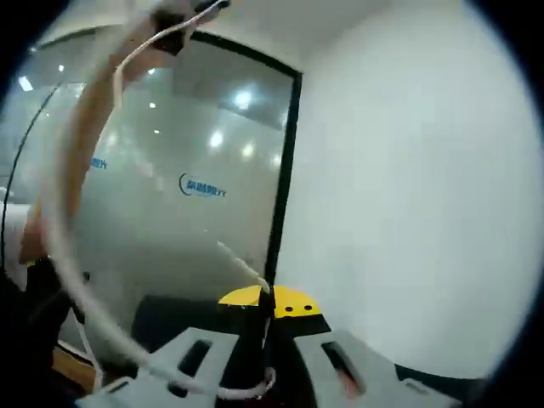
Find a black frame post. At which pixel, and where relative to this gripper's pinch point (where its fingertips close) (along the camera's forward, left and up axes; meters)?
(285, 170), offset (0.929, -0.074, 0.248)

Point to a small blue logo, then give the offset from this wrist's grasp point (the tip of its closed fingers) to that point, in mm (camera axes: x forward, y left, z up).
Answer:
[202, 186], offset (720, 348, 136)

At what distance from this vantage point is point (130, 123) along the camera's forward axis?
0.65 meters

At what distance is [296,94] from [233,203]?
35.43 inches

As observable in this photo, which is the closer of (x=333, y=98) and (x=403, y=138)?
(x=403, y=138)

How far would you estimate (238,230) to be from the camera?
93.5 centimetres

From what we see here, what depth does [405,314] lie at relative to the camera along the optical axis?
0.34m

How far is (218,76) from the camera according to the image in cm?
88.4

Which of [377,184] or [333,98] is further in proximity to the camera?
[333,98]

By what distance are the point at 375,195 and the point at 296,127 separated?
0.73m

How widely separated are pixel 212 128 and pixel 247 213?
1.641ft

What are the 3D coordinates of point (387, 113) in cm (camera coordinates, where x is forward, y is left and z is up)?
(52.8, -45.2, 34.7)

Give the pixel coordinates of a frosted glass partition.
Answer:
(187,221)

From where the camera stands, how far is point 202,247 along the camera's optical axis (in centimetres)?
84.1

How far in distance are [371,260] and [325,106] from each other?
2.645 ft

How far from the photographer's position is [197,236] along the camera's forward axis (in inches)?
32.68

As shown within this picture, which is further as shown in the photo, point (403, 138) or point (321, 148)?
point (321, 148)

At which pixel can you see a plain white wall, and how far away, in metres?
(408, 204), 0.436 metres

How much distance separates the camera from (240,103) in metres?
0.95

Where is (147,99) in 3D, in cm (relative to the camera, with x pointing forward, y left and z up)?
(68.4, 66.7, 55.8)

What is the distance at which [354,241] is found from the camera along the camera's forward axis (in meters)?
0.59
